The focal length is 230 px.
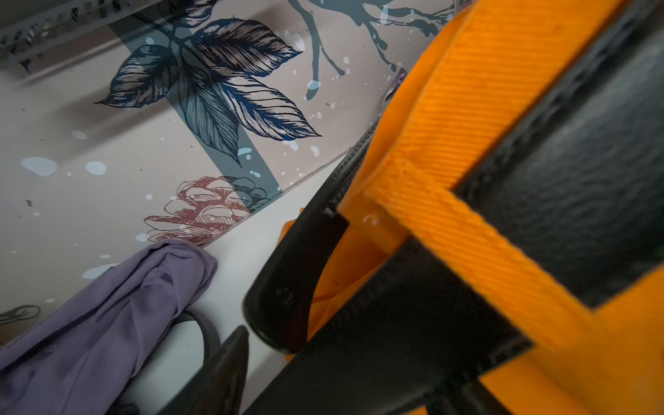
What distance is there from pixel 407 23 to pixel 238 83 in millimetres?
396

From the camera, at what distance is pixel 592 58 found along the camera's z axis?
0.041m

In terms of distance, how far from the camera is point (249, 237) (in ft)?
1.503

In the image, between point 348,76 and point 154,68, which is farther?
point 348,76

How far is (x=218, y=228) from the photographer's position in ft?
1.726

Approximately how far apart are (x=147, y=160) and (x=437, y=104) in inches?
19.80

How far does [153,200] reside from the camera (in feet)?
1.453

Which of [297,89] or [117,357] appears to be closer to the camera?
[117,357]

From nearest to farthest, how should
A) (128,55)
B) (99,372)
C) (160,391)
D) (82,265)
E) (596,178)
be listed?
1. (596,178)
2. (99,372)
3. (160,391)
4. (128,55)
5. (82,265)

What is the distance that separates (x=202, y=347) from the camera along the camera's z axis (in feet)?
1.089

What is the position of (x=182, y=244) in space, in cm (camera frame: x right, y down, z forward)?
(-22.7, 6.0, 35.9)

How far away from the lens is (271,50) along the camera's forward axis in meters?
0.429

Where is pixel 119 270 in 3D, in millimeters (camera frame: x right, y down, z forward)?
(-290, 87, 320)

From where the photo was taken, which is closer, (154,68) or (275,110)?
(154,68)

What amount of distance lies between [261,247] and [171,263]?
14.0cm

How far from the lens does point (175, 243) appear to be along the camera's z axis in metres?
0.355

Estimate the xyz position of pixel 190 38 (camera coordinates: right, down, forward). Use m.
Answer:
(-0.222, -0.244, 0.369)

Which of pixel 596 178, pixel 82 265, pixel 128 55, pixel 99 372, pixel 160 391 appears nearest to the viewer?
pixel 596 178

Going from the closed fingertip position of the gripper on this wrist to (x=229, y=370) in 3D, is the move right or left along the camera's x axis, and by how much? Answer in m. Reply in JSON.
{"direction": "left", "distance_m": 0.030}

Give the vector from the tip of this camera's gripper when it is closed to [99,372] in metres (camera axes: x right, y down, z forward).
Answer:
(-0.254, 0.124, 0.160)

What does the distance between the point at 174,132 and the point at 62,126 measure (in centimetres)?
13.8

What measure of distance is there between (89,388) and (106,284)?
0.366ft

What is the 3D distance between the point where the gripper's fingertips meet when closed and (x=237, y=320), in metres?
0.305

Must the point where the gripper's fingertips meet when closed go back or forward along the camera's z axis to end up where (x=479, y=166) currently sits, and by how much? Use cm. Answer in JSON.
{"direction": "back", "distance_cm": 4.5}

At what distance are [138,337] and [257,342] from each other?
30.6 cm

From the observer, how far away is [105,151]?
1.244ft

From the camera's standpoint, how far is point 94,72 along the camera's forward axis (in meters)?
0.335
